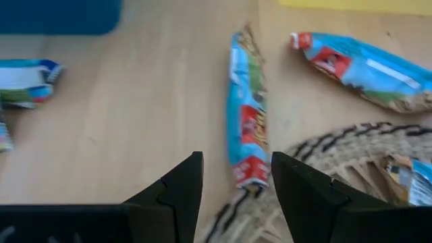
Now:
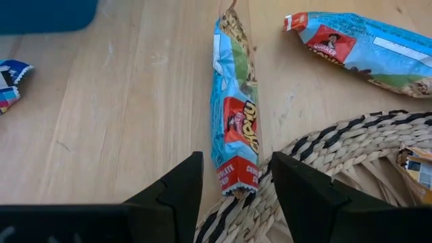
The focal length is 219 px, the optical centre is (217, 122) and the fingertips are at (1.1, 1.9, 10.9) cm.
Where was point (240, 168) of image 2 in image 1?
[254, 165]
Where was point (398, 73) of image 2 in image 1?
[386, 91]
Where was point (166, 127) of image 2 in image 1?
[187, 128]
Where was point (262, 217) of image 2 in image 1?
[269, 209]
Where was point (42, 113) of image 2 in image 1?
[72, 109]
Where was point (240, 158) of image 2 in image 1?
[254, 157]
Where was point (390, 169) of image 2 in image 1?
[375, 172]
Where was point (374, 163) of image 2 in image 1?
[362, 166]
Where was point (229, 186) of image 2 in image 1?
[244, 181]
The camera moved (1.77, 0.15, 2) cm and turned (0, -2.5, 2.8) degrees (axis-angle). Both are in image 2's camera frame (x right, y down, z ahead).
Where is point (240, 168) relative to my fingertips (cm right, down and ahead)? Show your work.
Match in image 1: (254, 165)
Lens distortion: small
With the camera's turn undone = (254, 165) rotated by (0, 2.5, -2.8) degrees = (266, 163)
Disparity in x = 266 − 240 = 26 px
Pixels from centre = 266 − 217 = 49 px
Depth = (focal length × move right − pixels from centre × move ahead) ÷ disparity = (219 × 1.77 − 49 × 2) ÷ 26 = (387.63 − 98) ÷ 26 = 289.63 ÷ 26 = 11.1 cm
Right of the camera = (x − centre x) × depth ÷ focal length = (240 − 217) × 11.1 ÷ 219 = 1.2 cm
Down from the camera = (y − centre y) × depth ÷ focal length = (168 − 122) × 11.1 ÷ 219 = 2.3 cm
Offset = (right, down, depth) − fingertips = (1.2, 2.3, 11.1) − (1.1, 1.9, 10.9) = (0.1, 0.4, 0.2) cm
Between the fingers? yes
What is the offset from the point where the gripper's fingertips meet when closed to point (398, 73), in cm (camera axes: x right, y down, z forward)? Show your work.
Match in image 1: (386, 91)
Lens distortion: small
With the camera's turn undone = (386, 91) rotated by (0, 2.5, -2.8) degrees = (400, 81)
Disparity in y = 81 − 73 = 8 px, too small to triangulate
Estimated depth ≈ 14.2 cm
Right of the camera ≈ 12.0 cm
Down from the camera ≈ -3.2 cm
Offset = (right, down, depth) − fingertips = (12.0, -3.2, 14.2) − (1.1, 1.9, 10.9) = (10.9, -5.1, 3.3) cm
Between the fingers? no
